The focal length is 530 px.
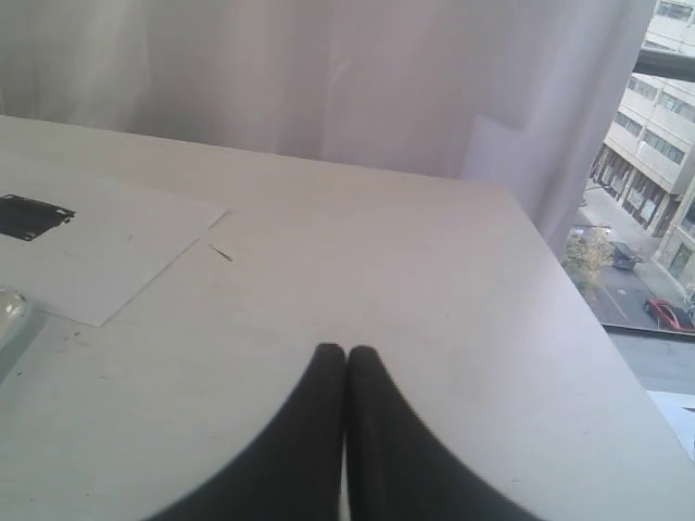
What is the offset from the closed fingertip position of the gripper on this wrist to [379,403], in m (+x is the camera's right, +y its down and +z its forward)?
(0.006, -0.006, -0.037)

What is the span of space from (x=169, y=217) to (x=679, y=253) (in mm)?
1959

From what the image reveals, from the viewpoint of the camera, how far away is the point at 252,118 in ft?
2.563

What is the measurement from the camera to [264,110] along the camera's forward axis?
2.539 feet

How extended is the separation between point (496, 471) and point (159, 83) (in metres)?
0.670

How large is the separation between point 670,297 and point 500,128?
4.995 ft

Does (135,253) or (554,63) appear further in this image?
(554,63)

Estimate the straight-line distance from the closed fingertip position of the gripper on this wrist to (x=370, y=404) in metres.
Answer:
0.038

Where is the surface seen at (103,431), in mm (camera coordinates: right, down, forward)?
(-142, 114, 317)

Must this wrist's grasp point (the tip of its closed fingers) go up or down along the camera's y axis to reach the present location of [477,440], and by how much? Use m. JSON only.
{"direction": "down", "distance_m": 0.099}

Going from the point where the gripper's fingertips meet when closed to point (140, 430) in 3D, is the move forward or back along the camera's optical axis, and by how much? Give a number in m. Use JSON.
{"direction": "forward", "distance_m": 0.201}

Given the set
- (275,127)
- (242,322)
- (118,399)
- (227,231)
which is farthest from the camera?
(275,127)

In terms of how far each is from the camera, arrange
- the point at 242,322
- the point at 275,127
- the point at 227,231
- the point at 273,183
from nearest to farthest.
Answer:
the point at 242,322 → the point at 227,231 → the point at 273,183 → the point at 275,127

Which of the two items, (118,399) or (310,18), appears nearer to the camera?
(118,399)

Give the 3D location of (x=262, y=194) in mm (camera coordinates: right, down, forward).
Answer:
(-98, -50, 625)

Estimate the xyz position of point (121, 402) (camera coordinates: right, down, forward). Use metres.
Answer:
(-0.141, 0.103, 0.338)

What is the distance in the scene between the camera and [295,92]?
0.759 meters

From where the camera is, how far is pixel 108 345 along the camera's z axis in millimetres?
379

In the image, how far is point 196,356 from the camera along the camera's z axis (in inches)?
15.00

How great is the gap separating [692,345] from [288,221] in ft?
5.371

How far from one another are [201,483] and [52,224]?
0.520 m

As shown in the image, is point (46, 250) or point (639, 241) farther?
point (639, 241)

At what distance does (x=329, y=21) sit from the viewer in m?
0.709

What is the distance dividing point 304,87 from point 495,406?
0.529 meters

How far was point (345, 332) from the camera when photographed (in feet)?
0.349

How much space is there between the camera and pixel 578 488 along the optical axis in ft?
1.062

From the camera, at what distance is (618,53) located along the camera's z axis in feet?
2.383
